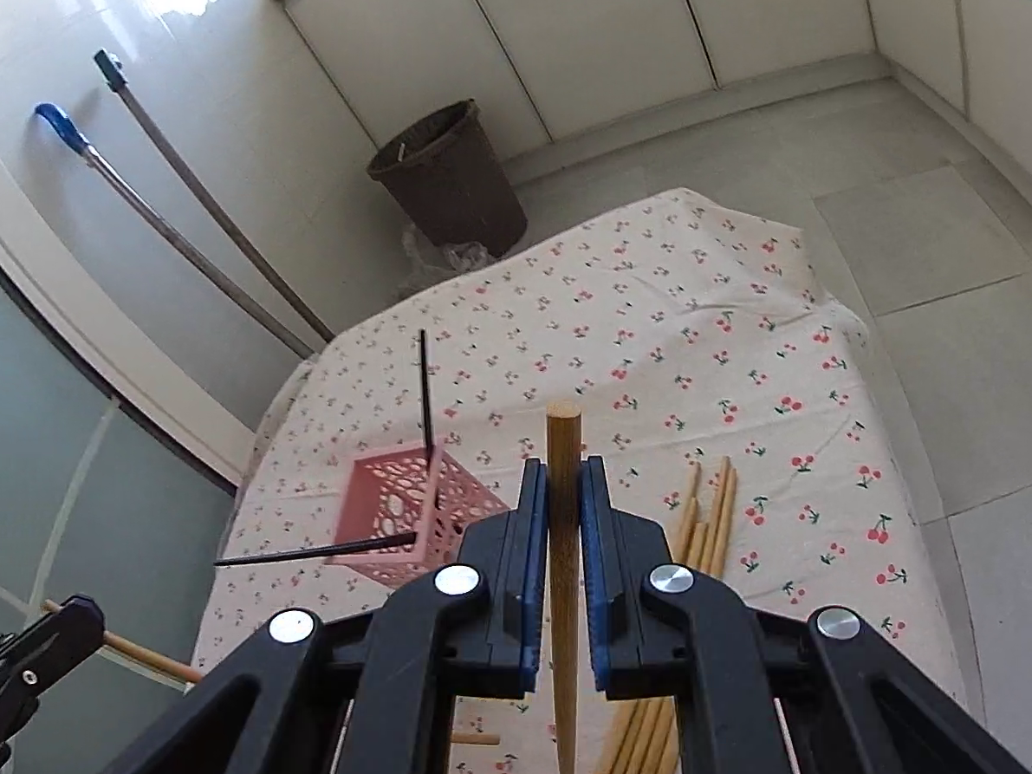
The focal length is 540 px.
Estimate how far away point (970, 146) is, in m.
0.74
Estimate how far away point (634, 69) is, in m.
1.04
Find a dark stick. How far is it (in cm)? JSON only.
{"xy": [359, 545], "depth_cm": 28.2}
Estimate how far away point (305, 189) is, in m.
0.94
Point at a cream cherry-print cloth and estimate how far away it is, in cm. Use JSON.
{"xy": [682, 315], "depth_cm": 40.7}
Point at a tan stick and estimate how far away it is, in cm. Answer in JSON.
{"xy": [566, 530], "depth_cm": 11.5}
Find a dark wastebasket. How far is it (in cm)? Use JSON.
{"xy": [441, 170], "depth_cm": 94.2}
